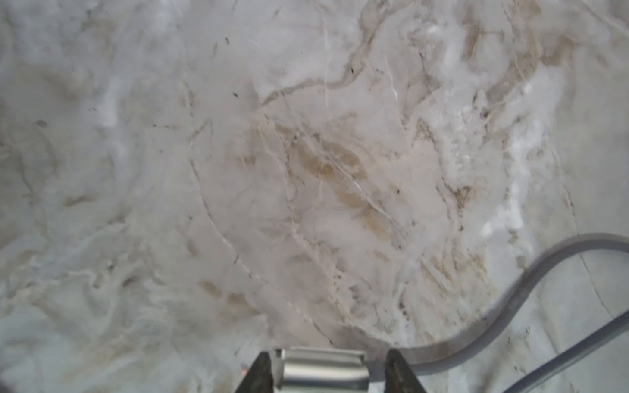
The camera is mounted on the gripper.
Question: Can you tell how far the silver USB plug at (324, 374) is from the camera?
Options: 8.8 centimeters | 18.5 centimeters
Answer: 8.8 centimeters

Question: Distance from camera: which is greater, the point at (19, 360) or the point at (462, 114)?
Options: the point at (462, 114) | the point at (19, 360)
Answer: the point at (462, 114)

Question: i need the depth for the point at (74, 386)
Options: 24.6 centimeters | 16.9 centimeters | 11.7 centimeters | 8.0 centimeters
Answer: 11.7 centimeters

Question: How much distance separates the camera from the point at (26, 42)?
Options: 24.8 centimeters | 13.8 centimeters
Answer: 13.8 centimeters

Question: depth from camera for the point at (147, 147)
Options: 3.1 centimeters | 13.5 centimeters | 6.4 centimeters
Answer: 13.5 centimeters

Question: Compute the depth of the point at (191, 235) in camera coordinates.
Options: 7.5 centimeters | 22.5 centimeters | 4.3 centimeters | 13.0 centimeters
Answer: 13.0 centimeters

